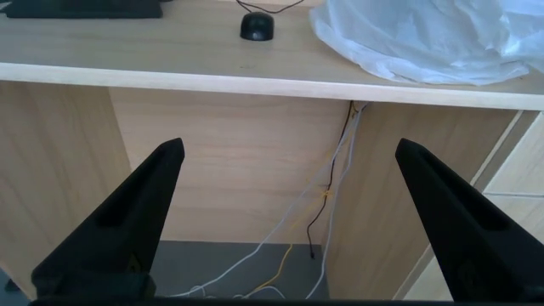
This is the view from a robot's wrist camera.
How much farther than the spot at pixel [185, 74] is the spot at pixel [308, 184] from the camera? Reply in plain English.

The spot at pixel [308, 184] sits deeper in the scene than the spot at pixel [185, 74], by 72.9 centimetres.

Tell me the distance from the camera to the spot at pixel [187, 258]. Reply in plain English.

The distance from the camera to the spot at pixel [187, 258] is 112.5 centimetres.

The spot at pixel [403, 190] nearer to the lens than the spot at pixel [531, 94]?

nope

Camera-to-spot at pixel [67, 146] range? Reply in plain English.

From where the picture was taken, the spot at pixel [67, 146] is about 59.9 centimetres away.

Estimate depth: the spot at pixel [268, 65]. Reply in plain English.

The spot at pixel [268, 65] sits 29.4 centimetres from the camera.

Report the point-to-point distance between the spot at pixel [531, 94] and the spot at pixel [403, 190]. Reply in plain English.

The vector from the spot at pixel [531, 94] to the spot at pixel [403, 190] has a length of 32.4 centimetres.

